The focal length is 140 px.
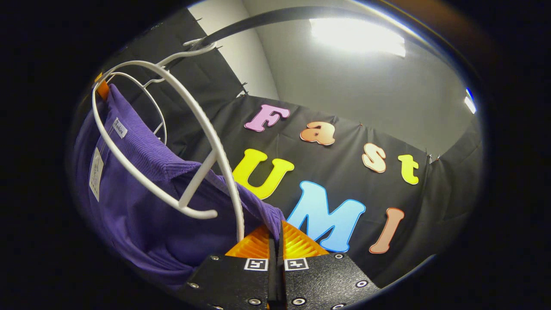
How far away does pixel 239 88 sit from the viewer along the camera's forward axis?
1.350 meters

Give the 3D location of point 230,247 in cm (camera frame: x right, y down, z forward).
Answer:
(-5.7, 12.5, 13.2)

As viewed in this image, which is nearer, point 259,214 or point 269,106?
point 259,214

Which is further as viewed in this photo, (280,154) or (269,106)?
(269,106)

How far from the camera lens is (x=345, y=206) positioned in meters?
0.534

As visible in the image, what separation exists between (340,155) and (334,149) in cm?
6.2

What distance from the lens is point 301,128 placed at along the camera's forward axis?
0.912 metres

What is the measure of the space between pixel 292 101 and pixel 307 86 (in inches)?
23.77

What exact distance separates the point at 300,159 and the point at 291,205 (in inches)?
11.45

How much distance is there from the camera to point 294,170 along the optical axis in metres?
0.722

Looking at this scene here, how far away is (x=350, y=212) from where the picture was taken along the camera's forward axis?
51.0 centimetres

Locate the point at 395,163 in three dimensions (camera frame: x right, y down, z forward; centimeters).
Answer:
(73.3, 3.8, 61.7)

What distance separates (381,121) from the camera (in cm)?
188.9

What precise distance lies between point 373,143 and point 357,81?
5.167 ft

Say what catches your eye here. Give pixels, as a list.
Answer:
- hanger (181, 142)

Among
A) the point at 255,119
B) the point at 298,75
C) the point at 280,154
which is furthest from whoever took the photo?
the point at 298,75

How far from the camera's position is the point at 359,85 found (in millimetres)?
1569

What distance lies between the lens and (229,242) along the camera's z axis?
13.6 cm
